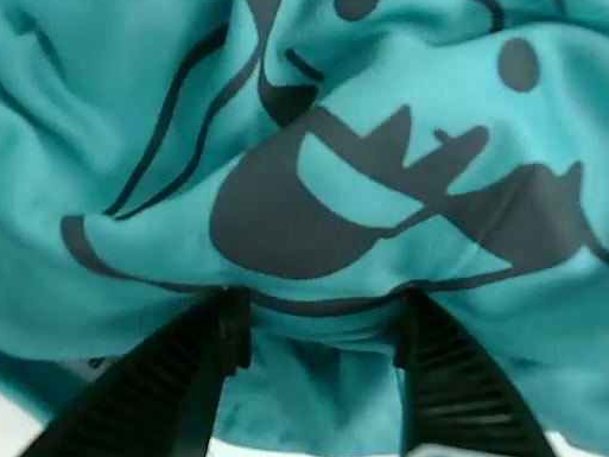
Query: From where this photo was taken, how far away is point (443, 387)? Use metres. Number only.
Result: 0.095
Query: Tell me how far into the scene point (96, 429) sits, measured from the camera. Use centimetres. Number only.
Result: 8.4
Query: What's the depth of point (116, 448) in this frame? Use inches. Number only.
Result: 3.2
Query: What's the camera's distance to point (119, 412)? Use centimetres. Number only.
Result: 8.8
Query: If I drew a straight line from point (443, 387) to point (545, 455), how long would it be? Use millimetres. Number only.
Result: 19
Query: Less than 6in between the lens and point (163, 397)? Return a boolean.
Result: True
